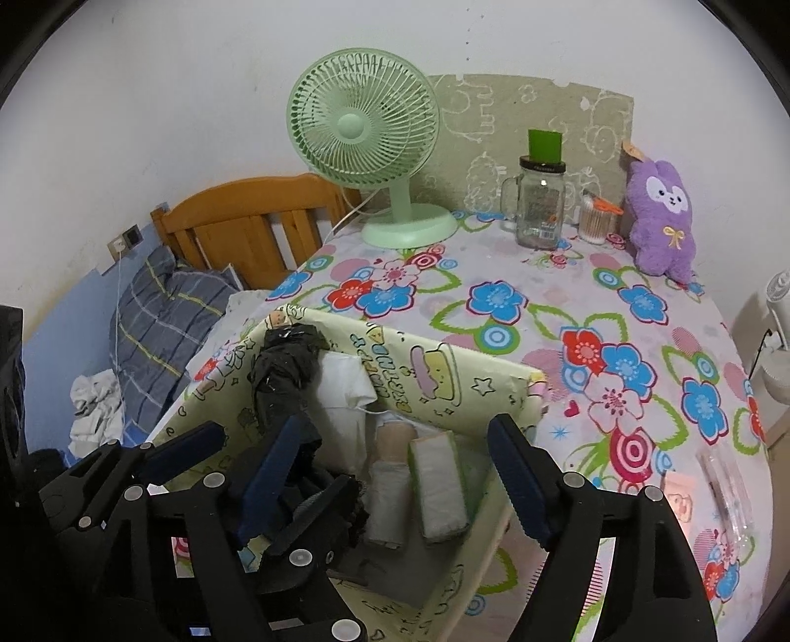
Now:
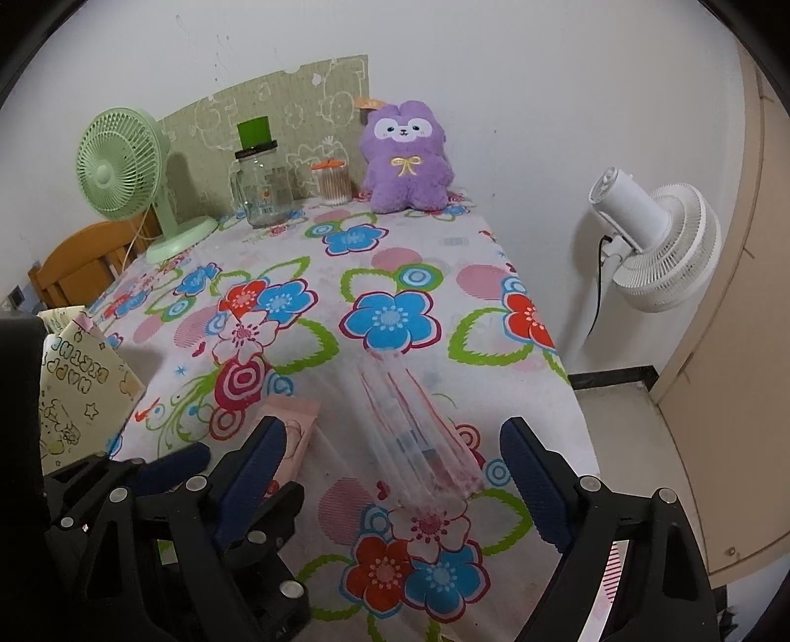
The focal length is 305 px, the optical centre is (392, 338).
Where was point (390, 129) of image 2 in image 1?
[661, 192]
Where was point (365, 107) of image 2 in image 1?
[631, 154]
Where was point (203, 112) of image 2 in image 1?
[447, 90]
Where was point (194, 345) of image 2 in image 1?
[561, 402]
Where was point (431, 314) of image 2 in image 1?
[721, 407]
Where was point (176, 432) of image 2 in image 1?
hidden
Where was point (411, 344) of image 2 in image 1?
[718, 434]
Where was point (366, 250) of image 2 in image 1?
[663, 324]
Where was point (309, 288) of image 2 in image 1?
[644, 358]
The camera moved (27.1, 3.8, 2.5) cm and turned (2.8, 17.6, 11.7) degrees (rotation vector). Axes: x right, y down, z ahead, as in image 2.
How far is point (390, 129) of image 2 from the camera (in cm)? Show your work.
Same point in image 1: (661, 192)
Lens distortion: too large to triangulate
Estimated depth ~ 39.8 cm
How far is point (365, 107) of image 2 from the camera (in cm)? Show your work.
Same point in image 1: (631, 154)
Lens distortion: too large to triangulate
Estimated depth ~ 41.7 cm
